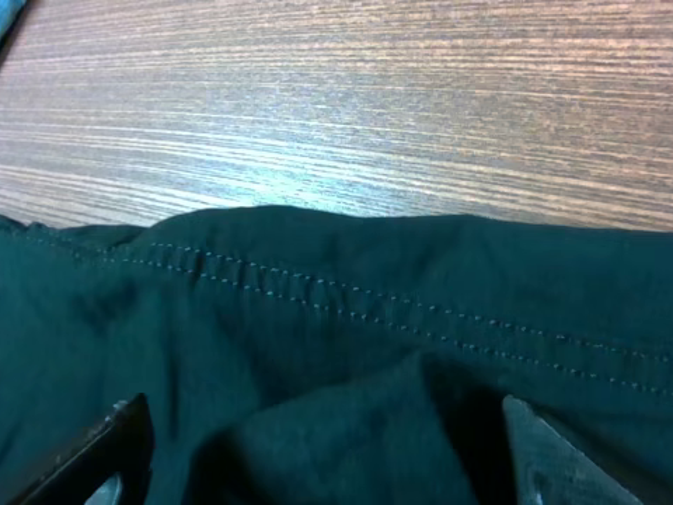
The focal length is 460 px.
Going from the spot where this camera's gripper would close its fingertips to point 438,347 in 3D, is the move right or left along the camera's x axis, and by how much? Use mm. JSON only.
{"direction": "right", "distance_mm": 26}

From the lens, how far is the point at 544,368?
104mm

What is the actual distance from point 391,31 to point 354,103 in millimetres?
29

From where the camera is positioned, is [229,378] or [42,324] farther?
[42,324]

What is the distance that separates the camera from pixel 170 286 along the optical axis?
0.148 meters

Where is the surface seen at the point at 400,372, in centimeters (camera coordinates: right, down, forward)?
(1.6, 3.0, 11.5)

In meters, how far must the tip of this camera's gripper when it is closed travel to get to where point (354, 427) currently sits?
0.022

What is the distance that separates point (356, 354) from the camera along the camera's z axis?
12.3cm

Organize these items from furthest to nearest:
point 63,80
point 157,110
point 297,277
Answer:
point 63,80, point 157,110, point 297,277

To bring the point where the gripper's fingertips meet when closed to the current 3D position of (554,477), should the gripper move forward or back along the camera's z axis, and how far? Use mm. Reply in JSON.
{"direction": "back", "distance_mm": 20}

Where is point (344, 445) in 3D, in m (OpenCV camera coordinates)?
(0.002, 0.048, 0.114)

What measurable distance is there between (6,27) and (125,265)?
0.794ft

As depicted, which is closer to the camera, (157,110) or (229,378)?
(229,378)

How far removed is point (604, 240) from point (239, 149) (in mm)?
122

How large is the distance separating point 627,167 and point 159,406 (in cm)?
14.7

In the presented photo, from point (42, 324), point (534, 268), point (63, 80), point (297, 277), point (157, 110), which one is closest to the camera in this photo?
point (534, 268)

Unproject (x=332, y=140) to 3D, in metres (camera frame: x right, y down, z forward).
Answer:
(-0.001, -0.037, 0.150)

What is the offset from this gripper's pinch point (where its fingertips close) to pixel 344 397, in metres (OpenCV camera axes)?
(0.002, 0.003, 0.024)

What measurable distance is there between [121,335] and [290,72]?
0.112 metres

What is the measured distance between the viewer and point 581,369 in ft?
0.329

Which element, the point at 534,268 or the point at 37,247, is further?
the point at 37,247

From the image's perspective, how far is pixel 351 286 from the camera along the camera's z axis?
0.413ft

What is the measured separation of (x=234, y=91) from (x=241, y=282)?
0.279 feet

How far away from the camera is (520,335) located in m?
0.107

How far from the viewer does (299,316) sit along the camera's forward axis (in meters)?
0.129

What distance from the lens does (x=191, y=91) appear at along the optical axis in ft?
0.628

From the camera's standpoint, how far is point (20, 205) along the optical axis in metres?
0.221
